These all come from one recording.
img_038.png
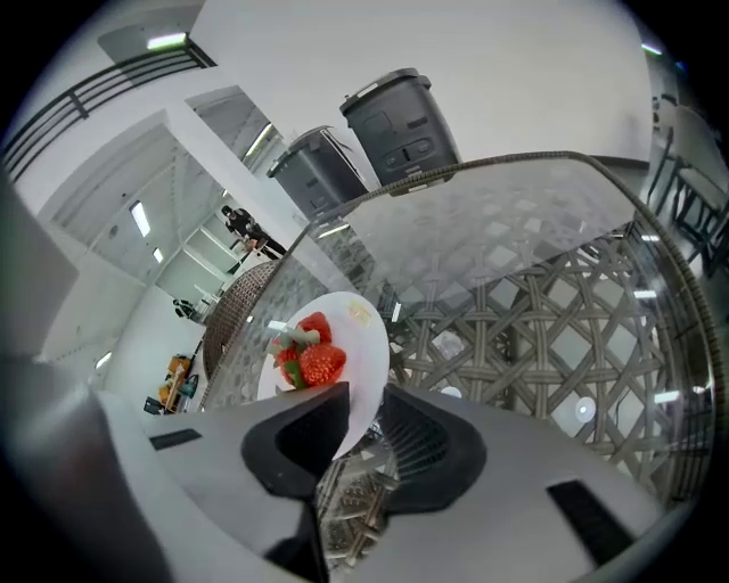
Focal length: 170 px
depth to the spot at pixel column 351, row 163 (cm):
122.6
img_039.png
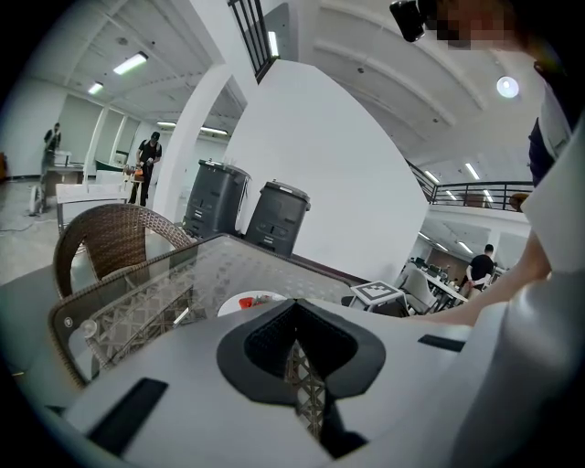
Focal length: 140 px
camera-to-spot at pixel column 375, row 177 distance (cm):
195.9
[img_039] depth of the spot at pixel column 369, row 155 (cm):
188.5
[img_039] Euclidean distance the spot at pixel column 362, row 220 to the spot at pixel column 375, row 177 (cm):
73.8
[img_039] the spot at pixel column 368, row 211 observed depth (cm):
208.2
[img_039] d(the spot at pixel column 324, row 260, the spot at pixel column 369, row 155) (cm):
189.1
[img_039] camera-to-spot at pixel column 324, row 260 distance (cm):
227.9
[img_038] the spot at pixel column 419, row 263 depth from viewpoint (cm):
16.4
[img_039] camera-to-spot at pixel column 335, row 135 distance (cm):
182.7
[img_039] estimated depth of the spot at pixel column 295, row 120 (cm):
177.9
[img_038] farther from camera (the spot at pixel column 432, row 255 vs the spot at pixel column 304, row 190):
spot at pixel column 304, row 190
